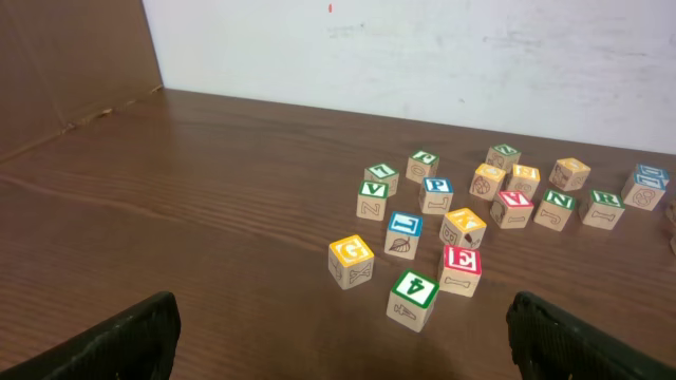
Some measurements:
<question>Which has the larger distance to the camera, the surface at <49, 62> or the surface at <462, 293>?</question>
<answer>surface at <49, 62></answer>
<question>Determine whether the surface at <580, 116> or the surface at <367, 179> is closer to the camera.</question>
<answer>surface at <367, 179></answer>
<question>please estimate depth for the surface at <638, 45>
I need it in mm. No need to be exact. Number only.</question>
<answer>472</answer>
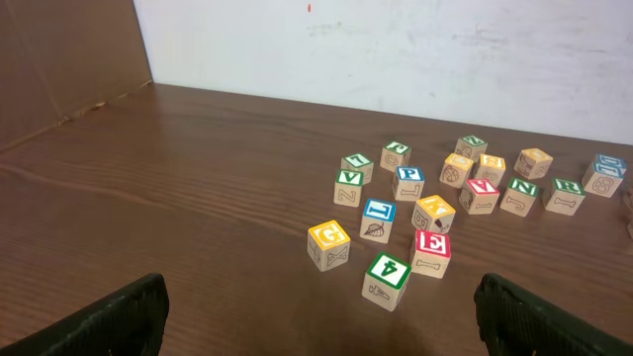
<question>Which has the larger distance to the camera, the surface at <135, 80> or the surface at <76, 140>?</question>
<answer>surface at <135, 80></answer>
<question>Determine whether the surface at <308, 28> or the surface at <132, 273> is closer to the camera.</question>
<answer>surface at <132, 273></answer>
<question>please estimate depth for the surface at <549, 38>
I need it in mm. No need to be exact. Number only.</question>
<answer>483</answer>
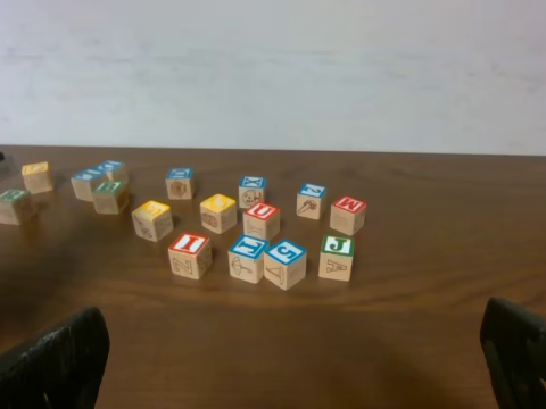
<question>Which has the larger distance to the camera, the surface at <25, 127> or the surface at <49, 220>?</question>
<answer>surface at <25, 127></answer>
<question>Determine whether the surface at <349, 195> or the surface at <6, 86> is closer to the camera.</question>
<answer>surface at <349, 195></answer>
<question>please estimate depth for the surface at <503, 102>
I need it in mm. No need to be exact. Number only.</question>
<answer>570</answer>
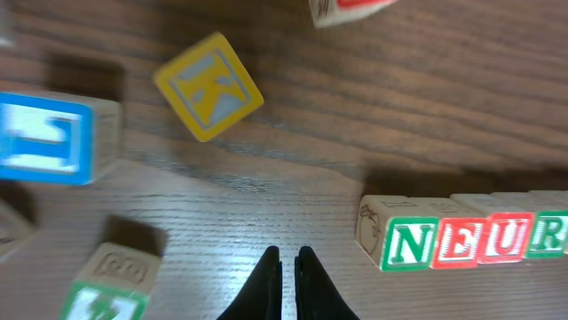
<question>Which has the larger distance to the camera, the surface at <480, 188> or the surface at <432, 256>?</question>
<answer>surface at <480, 188></answer>
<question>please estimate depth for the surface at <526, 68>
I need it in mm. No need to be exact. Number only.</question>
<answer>169</answer>
